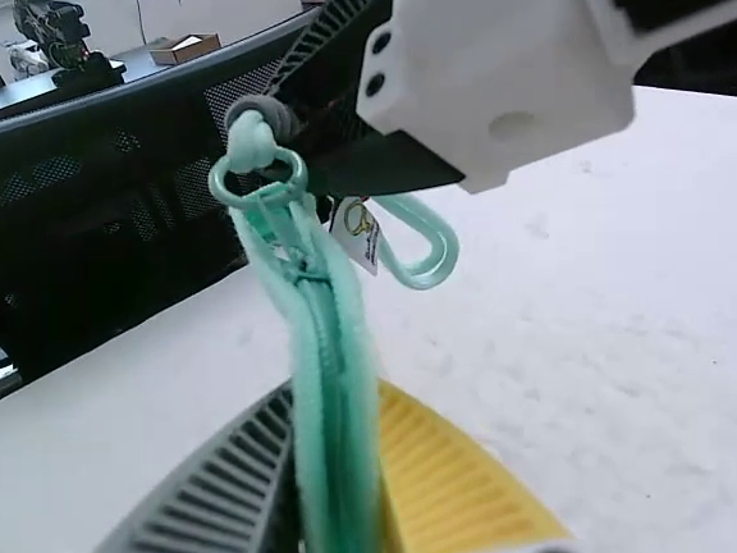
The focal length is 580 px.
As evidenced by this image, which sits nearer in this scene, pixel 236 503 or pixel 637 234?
pixel 236 503

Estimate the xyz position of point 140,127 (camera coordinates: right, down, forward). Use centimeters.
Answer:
(-21.5, -14.1, 54.7)

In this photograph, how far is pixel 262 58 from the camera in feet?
1.917

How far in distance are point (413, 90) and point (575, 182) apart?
446mm

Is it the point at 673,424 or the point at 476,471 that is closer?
the point at 476,471

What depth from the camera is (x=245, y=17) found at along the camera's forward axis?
2.176 metres

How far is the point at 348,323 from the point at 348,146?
0.174 feet

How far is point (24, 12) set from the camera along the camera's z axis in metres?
1.025

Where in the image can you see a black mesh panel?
(100,209)

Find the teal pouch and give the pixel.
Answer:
(324, 324)

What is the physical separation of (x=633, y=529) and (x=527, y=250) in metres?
0.240

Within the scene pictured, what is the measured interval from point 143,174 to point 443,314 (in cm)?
35.0

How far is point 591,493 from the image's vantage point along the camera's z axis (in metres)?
0.291

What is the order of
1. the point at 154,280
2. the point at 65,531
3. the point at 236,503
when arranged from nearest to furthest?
1. the point at 236,503
2. the point at 65,531
3. the point at 154,280

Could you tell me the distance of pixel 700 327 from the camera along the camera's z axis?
1.181 ft

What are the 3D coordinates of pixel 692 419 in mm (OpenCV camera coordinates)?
(174, 76, 310)

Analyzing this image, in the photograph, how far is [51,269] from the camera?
1.963 feet

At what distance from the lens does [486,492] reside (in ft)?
0.317

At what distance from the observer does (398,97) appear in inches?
5.07
